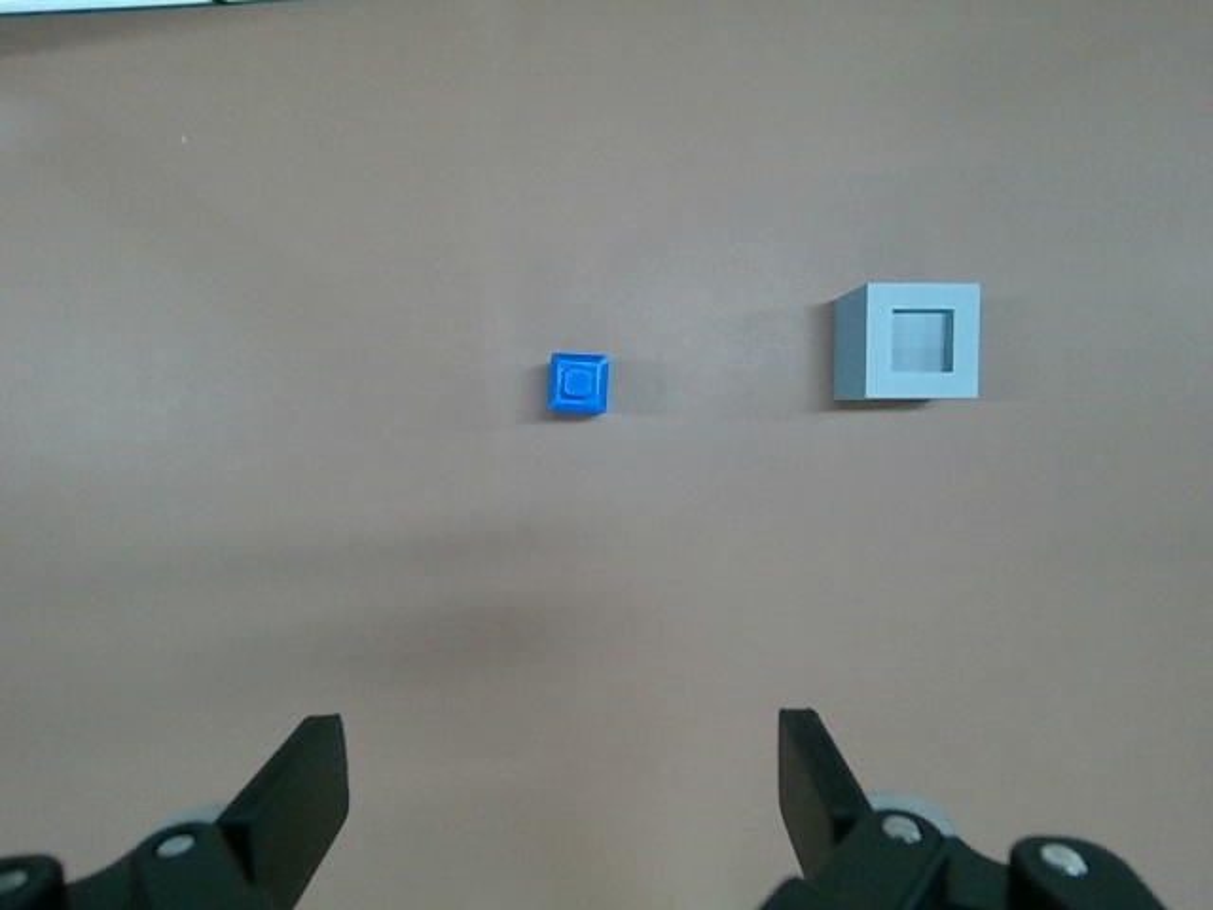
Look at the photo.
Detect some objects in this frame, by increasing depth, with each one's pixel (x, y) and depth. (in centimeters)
- small blue block: [579, 382]; 57.6 cm
- light blue square box: [891, 340]; 58.2 cm

